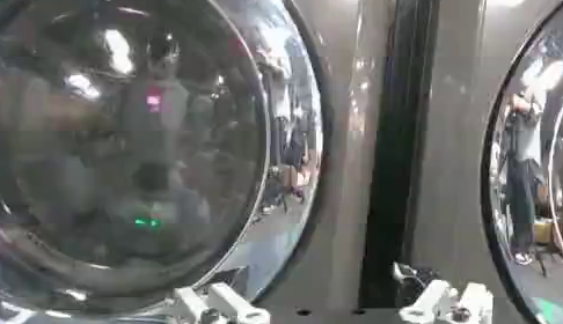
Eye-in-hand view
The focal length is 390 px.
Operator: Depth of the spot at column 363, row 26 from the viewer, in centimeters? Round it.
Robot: 52 centimeters
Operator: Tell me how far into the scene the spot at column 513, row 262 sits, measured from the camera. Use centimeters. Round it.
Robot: 48 centimeters
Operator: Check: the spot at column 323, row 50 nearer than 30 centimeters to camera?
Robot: nope
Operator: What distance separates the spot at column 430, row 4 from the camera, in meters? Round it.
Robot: 0.49 meters
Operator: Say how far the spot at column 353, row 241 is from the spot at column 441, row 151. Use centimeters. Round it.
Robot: 17 centimeters
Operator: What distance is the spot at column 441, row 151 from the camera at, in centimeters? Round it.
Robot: 50 centimeters
